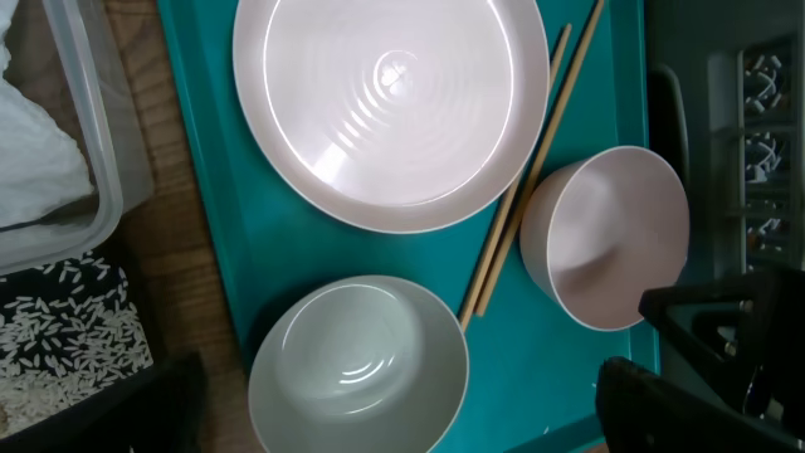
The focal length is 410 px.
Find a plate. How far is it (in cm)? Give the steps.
Location: (393, 88)
Edges: (245, 116), (544, 116)
Apparent span = 544 - 245 = 299 px
Actual span ~ 18.1 cm
Distance = focal length * actual span / apparent span = 410 * 18.1 / 299 = 24.8 cm
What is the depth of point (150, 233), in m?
0.22
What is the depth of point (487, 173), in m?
0.27
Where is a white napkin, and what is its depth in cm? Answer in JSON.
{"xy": [43, 165], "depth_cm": 19.3}
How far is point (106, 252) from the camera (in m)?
0.21
